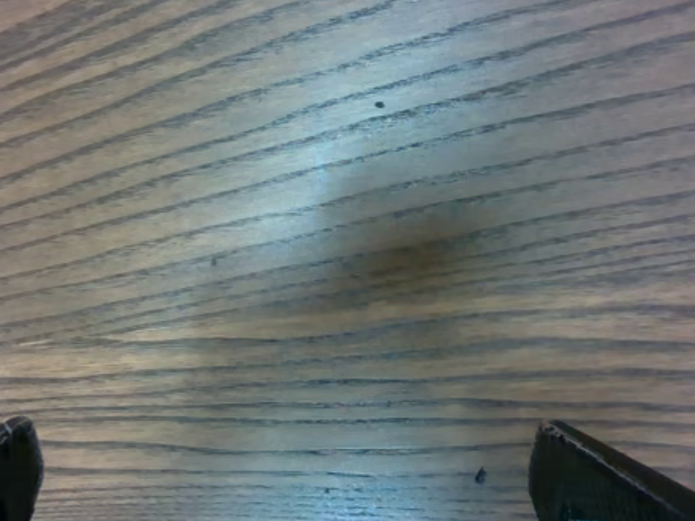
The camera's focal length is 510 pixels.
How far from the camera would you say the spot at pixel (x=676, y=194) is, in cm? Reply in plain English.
The z-distance from the camera to the spot at pixel (x=676, y=194) is 14.2 cm.
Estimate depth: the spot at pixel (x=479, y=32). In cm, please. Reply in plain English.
The camera is separated from the spot at pixel (x=479, y=32) by 14.0 cm.
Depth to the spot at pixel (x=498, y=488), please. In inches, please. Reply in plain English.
Looking through the camera, the spot at pixel (x=498, y=488) is about 6.1 in away.
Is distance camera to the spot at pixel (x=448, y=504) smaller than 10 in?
Yes
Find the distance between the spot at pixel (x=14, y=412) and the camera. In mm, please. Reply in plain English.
From the viewpoint of this photo, the spot at pixel (x=14, y=412) is 160 mm away.
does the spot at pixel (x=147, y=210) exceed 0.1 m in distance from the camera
Yes
